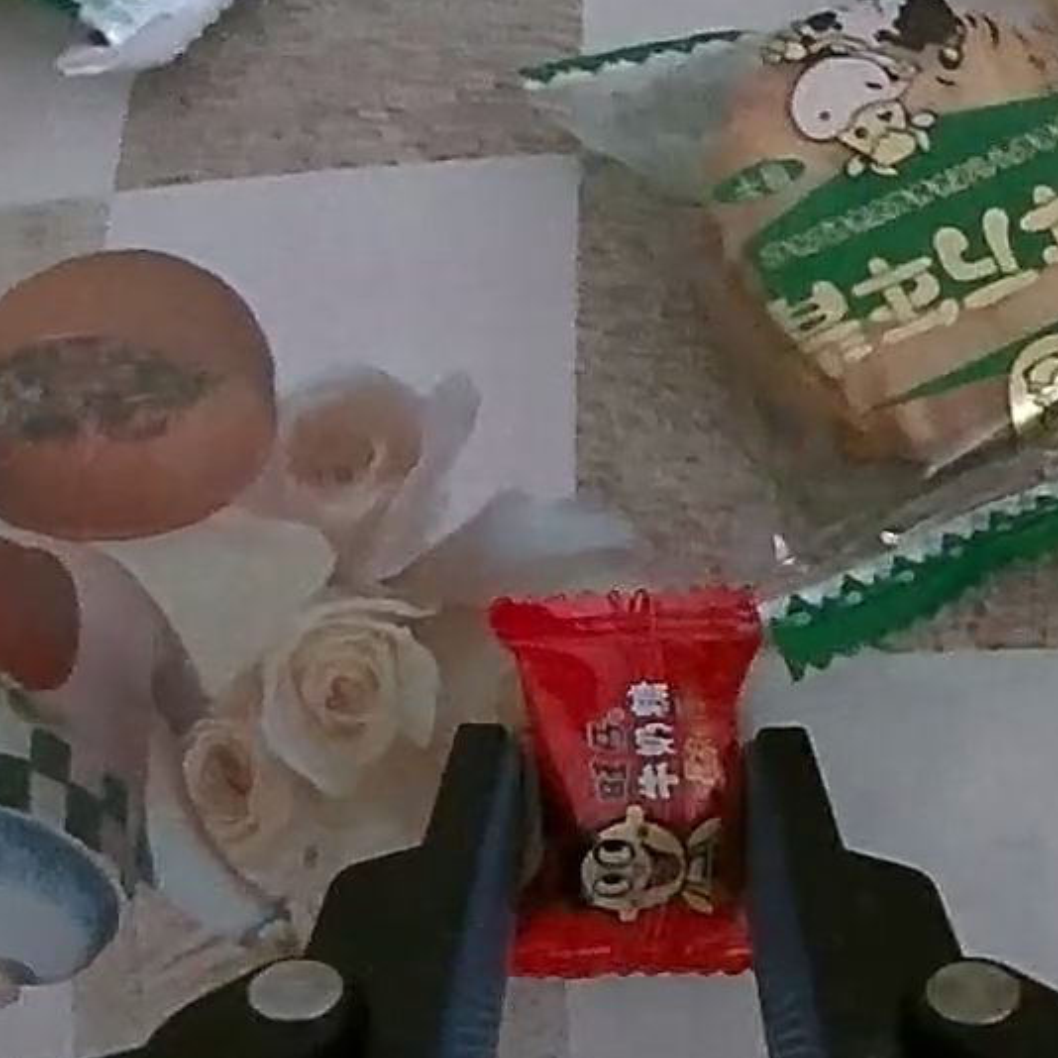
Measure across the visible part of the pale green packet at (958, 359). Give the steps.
Physical size ≈ 6.3 cm
Opposite edges: (807, 15), (1044, 554)
Apparent size = √((1044 − 807)² + (554 − 15)²) = 589 px
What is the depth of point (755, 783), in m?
0.112
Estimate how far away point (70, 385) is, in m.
0.153
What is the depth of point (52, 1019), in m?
0.136
